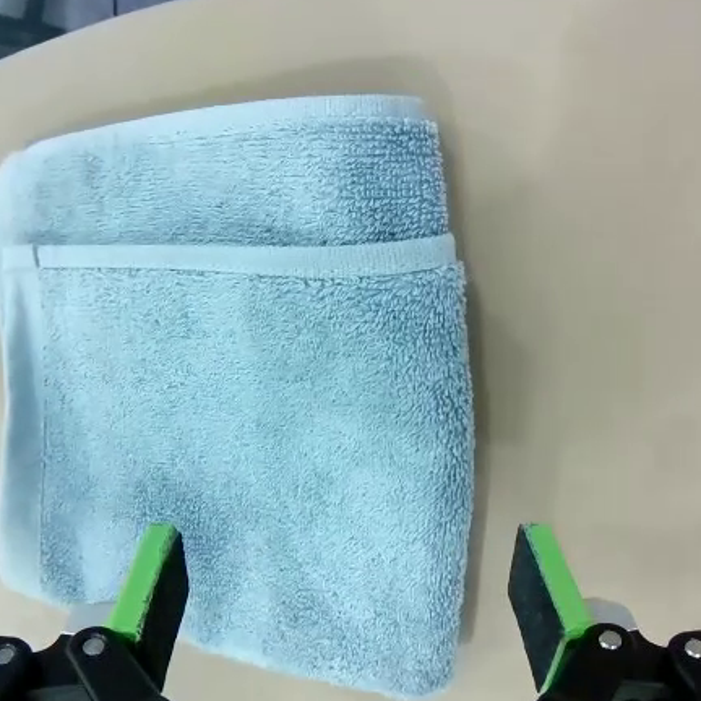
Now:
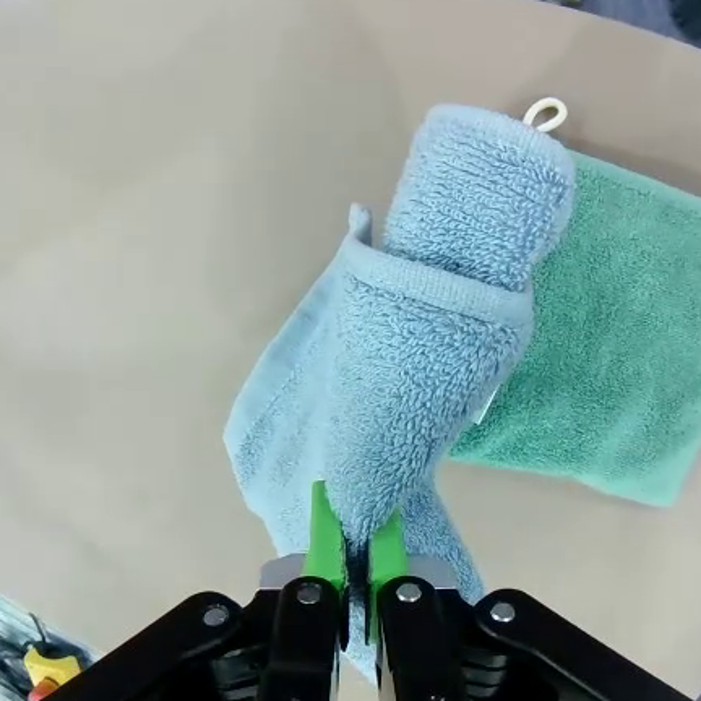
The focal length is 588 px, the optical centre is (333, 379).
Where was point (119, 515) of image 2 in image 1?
out of view
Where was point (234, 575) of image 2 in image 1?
out of view
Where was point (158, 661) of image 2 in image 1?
on the gripper
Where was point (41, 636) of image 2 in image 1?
out of view
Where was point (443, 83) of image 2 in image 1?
out of view
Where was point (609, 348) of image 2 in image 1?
out of view
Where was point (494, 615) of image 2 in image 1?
on the gripper
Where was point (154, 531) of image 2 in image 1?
out of view
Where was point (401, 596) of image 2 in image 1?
on the gripper
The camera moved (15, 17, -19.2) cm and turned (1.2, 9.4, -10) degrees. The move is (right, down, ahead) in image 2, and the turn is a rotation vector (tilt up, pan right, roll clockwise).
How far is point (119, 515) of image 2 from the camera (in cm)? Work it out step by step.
Match in image 1: out of view, so can't triangulate
Estimated depth ≈ 45.3 cm
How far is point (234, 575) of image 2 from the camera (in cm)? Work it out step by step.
Match in image 1: out of view, so can't triangulate
Estimated depth ≈ 43.6 cm
